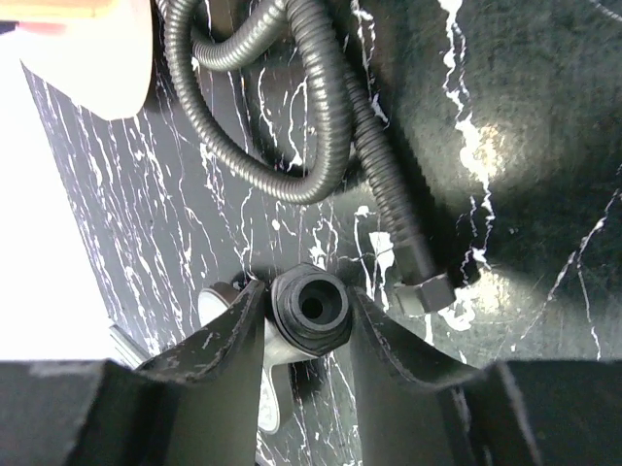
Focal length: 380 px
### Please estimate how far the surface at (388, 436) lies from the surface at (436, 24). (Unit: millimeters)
It's about 128 mm.

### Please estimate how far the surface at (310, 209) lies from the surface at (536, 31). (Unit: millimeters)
It's about 126 mm.

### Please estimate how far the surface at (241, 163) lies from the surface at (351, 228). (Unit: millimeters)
It's about 73 mm.

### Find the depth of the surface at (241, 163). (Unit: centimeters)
Depth: 21.1 cm.

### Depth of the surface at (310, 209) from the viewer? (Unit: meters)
It's 0.207 m away.

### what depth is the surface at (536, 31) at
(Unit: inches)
Roughly 4.3 in from the viewpoint.

